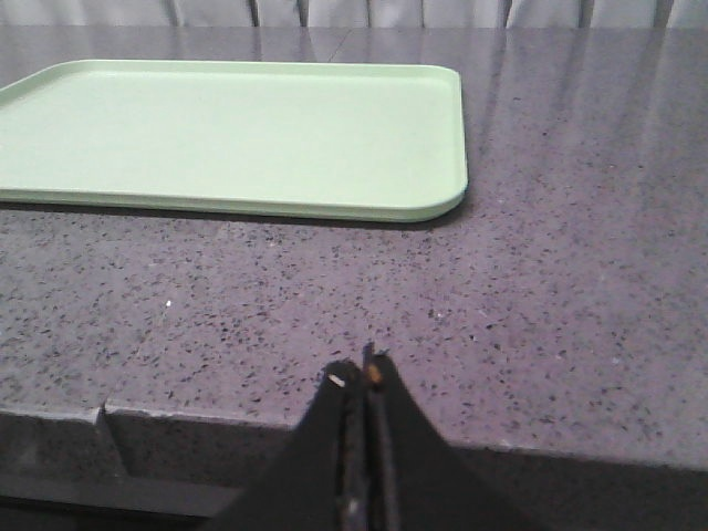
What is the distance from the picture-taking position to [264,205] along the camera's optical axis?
0.925ft

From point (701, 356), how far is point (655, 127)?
242 mm

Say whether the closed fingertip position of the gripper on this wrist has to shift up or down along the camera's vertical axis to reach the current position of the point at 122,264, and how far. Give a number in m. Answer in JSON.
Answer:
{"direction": "up", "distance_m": 0.026}

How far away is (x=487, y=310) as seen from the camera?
22.5 cm

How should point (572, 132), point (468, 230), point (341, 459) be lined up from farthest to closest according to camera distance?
point (572, 132)
point (468, 230)
point (341, 459)

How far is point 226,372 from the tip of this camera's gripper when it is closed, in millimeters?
96

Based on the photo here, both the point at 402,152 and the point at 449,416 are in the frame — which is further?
the point at 402,152

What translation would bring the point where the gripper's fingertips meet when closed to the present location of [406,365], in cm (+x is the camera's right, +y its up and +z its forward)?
(1.8, -0.9, 8.3)

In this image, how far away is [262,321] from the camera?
0.729ft

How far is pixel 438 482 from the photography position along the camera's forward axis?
7.0 centimetres

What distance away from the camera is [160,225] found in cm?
29.0

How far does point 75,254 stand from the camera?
0.882 feet

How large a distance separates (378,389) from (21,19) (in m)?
0.899

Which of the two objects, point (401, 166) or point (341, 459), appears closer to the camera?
point (341, 459)

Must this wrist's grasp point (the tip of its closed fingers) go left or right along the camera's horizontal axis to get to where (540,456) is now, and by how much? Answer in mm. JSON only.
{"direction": "right", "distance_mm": 55}

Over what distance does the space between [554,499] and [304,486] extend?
0.137m

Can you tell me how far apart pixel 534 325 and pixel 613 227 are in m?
0.095

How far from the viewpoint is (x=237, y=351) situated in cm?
20.8

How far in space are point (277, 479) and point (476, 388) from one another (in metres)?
0.131

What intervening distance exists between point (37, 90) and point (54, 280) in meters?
0.319

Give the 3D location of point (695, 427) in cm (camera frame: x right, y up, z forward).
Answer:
(11.0, -5.6, 17.4)

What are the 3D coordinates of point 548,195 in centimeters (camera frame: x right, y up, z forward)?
(11.1, 3.2, 30.8)

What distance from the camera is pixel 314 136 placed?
1.253 feet

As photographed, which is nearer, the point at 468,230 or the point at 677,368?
the point at 677,368

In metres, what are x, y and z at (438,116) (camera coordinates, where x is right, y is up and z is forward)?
(0.067, 0.103, 0.412)

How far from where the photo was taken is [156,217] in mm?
297

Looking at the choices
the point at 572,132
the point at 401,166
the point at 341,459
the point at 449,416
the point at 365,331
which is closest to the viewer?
the point at 341,459
